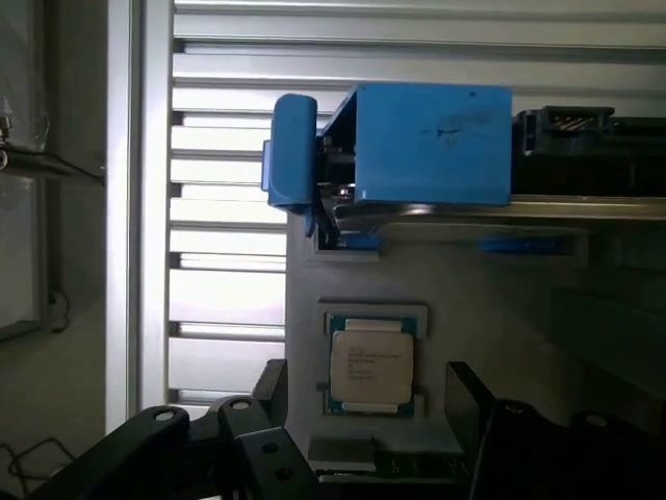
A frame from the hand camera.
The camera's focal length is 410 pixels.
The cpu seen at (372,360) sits 21 cm from the camera.
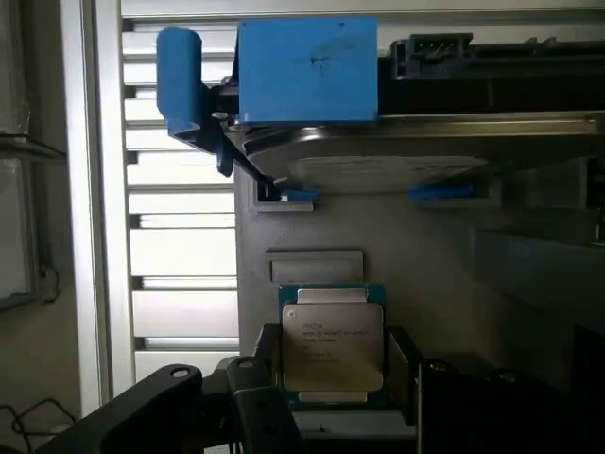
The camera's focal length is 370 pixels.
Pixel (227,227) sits 23 cm from the camera.
